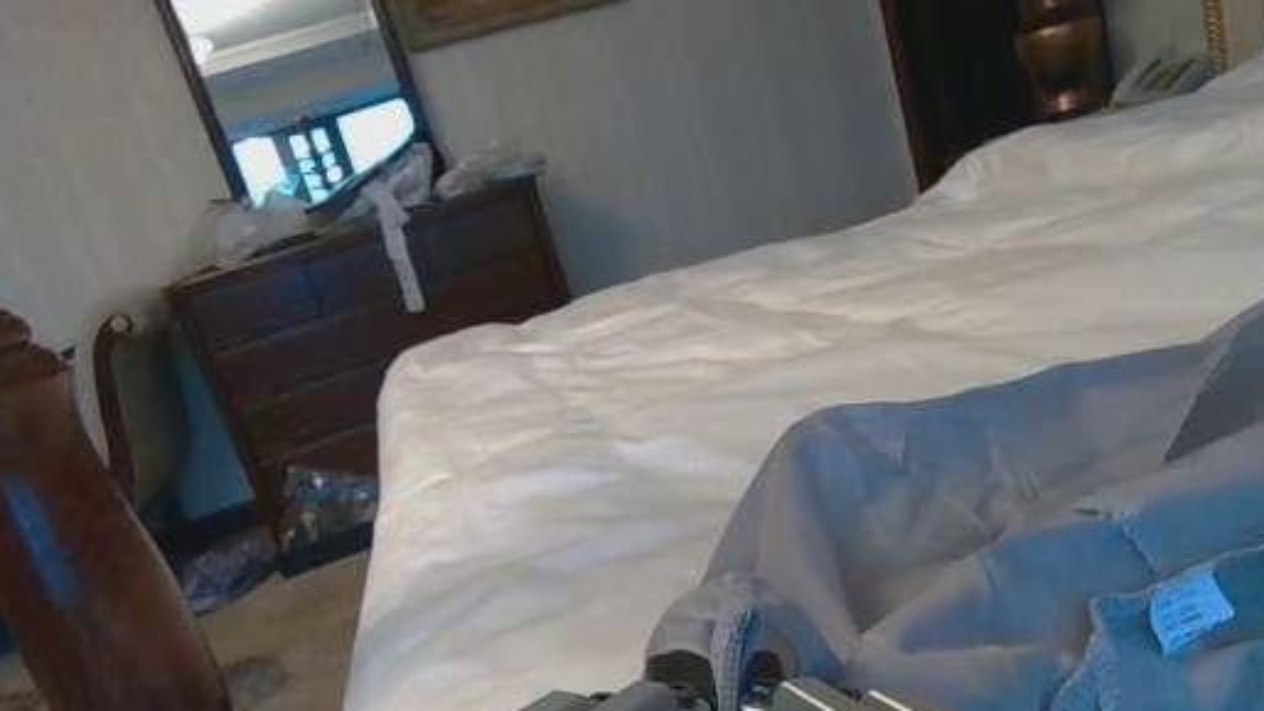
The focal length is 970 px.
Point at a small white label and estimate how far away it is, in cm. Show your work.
Position in the image: (1193, 606)
Opposite edges: (1173, 579), (1201, 637)
Span in the image = √((1201 - 1173)² + (637 - 579)²) = 64 px
Real span ≈ 1.8 cm
Distance from the camera = focal length × real span / span in the image = 970 × 1.8 / 64 = 27.3 cm
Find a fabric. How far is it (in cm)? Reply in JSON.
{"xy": [569, 456], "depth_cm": 76.5}
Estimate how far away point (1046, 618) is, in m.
0.296
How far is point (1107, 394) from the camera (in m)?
0.436
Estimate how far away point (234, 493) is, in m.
3.510
